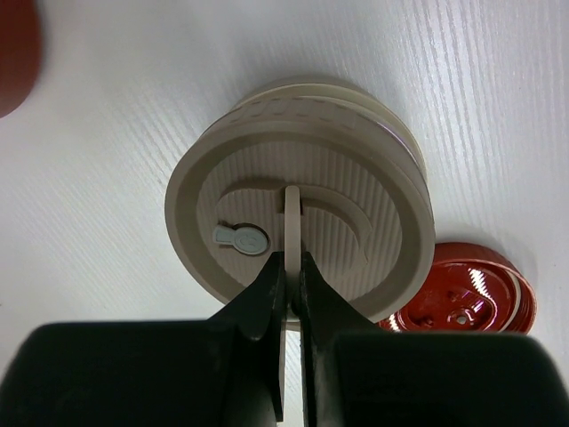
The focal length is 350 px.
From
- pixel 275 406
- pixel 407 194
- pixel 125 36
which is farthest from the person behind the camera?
pixel 125 36

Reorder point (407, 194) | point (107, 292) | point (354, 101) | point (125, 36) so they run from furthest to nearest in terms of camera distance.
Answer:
point (107, 292) > point (125, 36) > point (354, 101) > point (407, 194)

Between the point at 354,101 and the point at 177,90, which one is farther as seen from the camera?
the point at 177,90

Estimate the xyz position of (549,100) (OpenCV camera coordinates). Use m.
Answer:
(0.138, -0.060, 0.181)

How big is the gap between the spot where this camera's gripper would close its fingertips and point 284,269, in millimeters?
31

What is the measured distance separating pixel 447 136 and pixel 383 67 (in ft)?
0.178

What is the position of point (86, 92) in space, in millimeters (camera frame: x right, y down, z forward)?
(-111, -67, 189)

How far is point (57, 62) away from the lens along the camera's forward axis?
18.2 centimetres

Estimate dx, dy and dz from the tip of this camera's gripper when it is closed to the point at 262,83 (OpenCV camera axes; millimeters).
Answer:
(-15, -88, 34)

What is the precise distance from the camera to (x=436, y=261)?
221mm

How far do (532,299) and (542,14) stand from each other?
0.171 meters

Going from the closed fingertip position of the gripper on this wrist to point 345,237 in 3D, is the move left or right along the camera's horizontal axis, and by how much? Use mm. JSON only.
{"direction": "right", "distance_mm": 22}

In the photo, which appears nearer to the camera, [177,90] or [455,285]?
[177,90]

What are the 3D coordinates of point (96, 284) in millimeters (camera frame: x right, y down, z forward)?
(-147, 54, 263)

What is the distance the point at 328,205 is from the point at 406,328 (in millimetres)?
102

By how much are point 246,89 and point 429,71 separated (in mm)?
95

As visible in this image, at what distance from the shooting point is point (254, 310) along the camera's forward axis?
3.32 inches

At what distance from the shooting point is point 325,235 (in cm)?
14.0

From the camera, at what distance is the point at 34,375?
31 mm

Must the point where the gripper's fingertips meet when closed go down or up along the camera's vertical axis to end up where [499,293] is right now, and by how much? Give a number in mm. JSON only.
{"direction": "down", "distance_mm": 36}

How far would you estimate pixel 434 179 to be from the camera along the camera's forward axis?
0.207 m

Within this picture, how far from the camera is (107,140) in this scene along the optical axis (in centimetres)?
20.4

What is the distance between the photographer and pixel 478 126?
19.0cm

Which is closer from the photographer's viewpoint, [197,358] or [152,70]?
[197,358]

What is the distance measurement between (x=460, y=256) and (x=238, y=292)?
0.144 metres

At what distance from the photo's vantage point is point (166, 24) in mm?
171

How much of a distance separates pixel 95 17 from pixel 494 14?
194 millimetres
